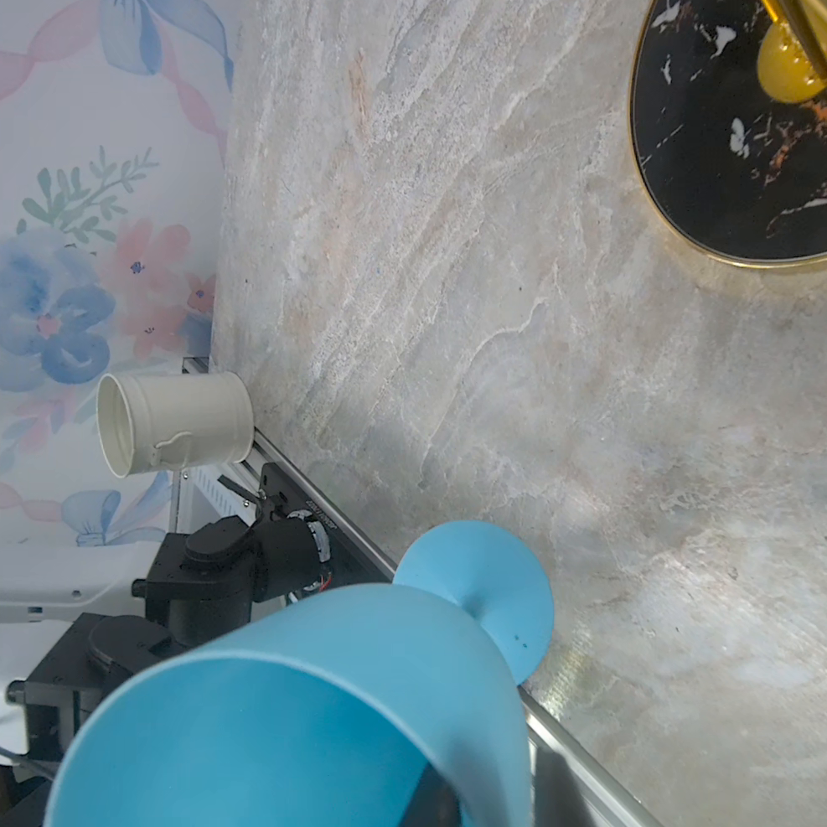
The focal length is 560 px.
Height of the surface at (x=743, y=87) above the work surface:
2.1 centimeters
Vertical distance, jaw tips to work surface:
22.3 centimeters
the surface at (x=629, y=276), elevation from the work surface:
0.0 centimeters
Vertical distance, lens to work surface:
28.7 centimeters
